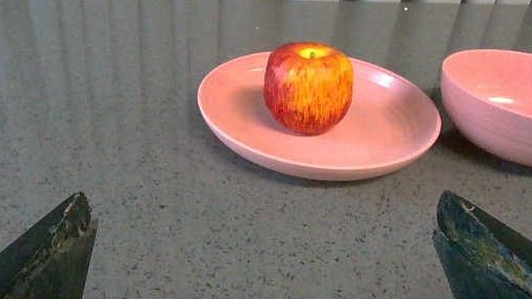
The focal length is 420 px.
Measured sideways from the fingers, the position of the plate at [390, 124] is 136 millimetres to the right.
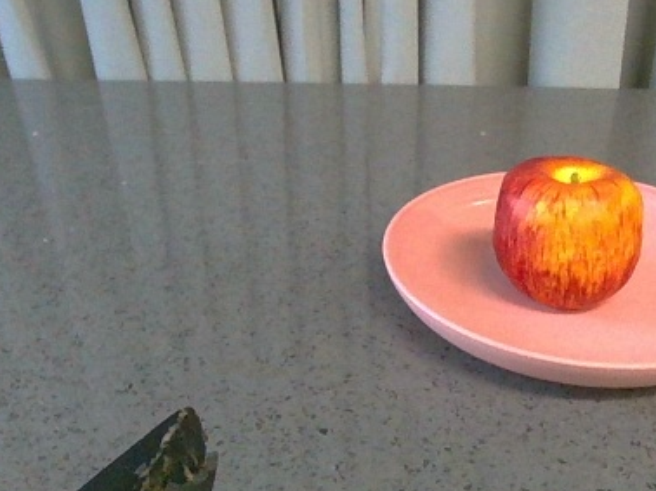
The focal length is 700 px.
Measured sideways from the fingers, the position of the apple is 56 millimetres to the right.
